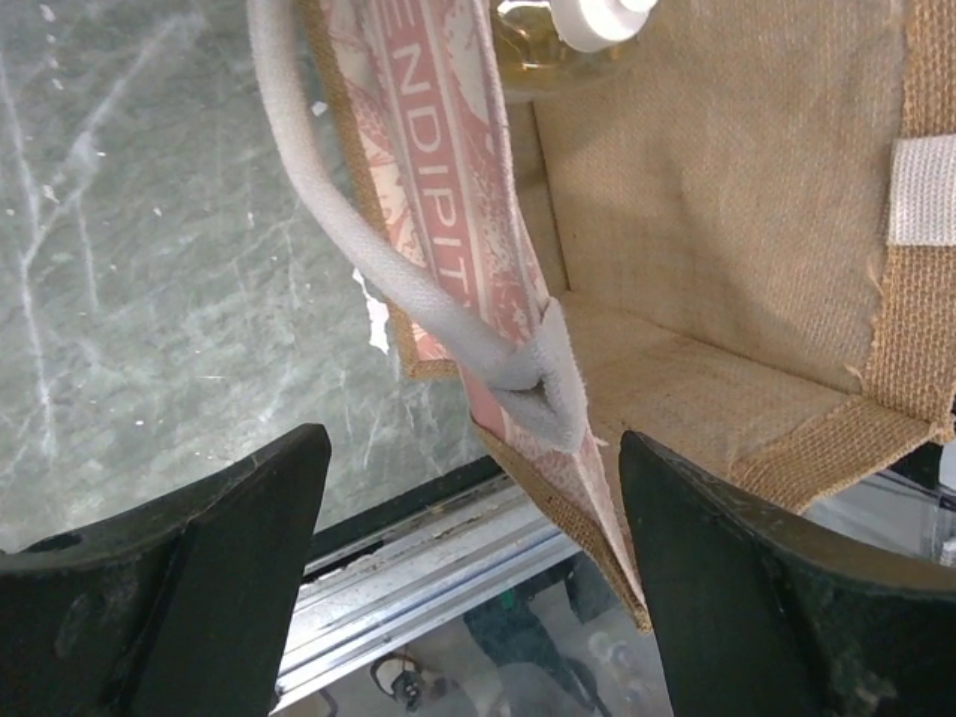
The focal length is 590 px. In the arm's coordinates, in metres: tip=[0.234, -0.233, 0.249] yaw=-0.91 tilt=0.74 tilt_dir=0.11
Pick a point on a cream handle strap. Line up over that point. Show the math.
Cream handle strap: pixel (405, 292)
Going straight down, the gripper lands at: (319, 302)
Error right in the picture ≈ -0.001 m
Error up in the picture ≈ 0.029 m
Picture right, in the arm's axes = (cos(yaw), sin(yaw)) = (cos(-0.91), sin(-0.91)) = (0.614, -0.790)
Picture up, in the arm's axes = (-sin(yaw), cos(yaw)) = (0.790, 0.614)
Move = error right * picture right + error up * picture up = -0.001 * (0.614, -0.790) + 0.029 * (0.790, 0.614) = (0.022, 0.019) m
New position = tip + move = (0.234, -0.233) + (0.022, 0.019) = (0.256, -0.214) m
Distance to move = sqrt(0.022^2 + 0.019^2) = 0.029 m
Already lined up (within 0.02 m)? 0.029 >= 0.02, so no
